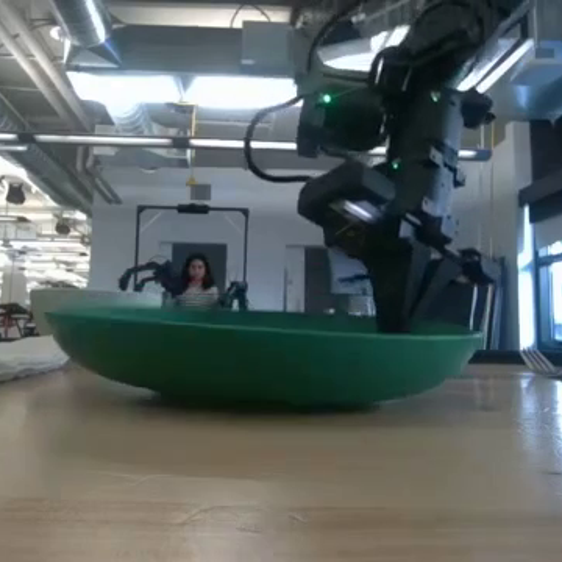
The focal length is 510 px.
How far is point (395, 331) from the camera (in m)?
0.38
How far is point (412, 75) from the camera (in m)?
0.43
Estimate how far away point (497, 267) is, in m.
0.41
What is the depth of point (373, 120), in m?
0.41
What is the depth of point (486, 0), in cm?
39.9
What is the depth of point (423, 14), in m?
0.40
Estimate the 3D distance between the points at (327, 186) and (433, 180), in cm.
9.3
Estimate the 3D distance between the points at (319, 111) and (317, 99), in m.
0.01
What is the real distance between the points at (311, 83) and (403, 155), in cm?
9.6
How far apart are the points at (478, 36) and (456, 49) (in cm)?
2.0
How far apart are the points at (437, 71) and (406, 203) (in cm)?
11.9
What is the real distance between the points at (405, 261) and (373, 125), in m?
0.12
